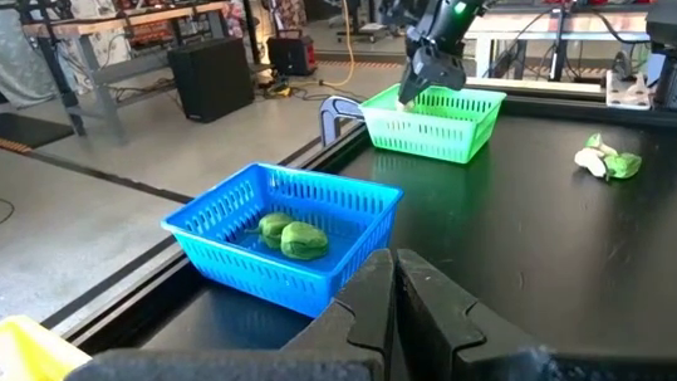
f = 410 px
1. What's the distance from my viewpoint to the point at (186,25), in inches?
about 147.7 in
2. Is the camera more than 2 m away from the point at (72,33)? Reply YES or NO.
YES
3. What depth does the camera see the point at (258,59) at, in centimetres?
about 472.9 cm
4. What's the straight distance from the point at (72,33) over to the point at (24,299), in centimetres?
about 211.3 cm
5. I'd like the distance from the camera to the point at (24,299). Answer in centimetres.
about 170.7 cm
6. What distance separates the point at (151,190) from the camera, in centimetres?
about 247.9 cm
